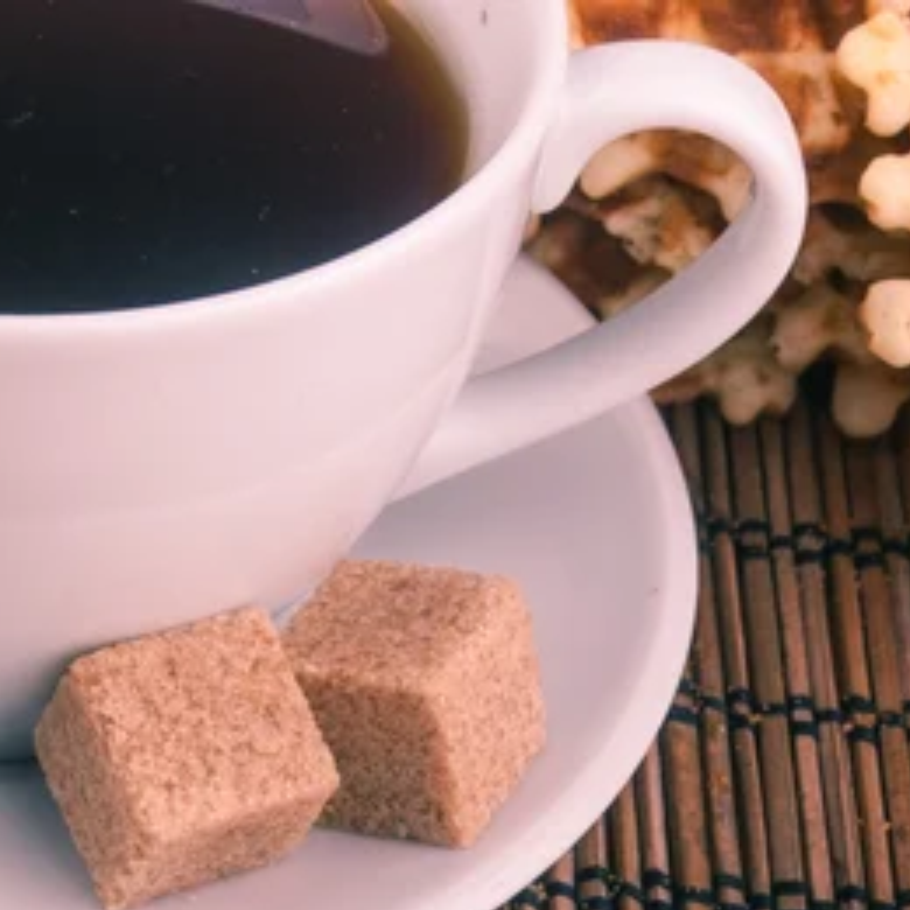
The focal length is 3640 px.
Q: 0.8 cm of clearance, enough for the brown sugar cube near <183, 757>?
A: no
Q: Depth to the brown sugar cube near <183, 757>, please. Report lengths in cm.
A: 24.9
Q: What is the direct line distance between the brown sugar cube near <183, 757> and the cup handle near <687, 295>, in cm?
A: 5.4
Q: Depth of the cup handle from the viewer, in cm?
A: 27.2
